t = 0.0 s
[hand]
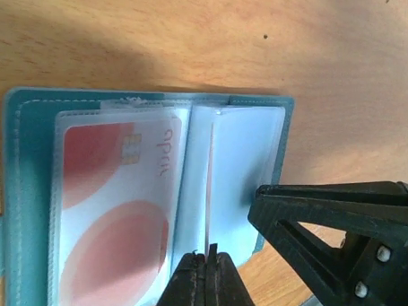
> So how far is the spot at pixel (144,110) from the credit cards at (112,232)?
1.9 inches
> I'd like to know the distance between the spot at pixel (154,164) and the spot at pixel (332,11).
6.6 inches
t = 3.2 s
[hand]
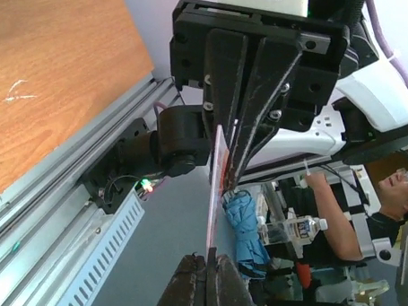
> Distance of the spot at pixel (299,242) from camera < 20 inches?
no
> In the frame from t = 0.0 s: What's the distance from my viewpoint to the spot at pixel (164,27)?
5.3 inches
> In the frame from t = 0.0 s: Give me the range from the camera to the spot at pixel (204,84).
6.3 inches
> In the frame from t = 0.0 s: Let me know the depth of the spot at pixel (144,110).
5.1 inches
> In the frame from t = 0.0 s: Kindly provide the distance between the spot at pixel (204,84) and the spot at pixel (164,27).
1.4 inches
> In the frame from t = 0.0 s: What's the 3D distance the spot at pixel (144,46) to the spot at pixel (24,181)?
2.5 inches
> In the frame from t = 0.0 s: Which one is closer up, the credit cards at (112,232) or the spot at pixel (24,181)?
the spot at pixel (24,181)
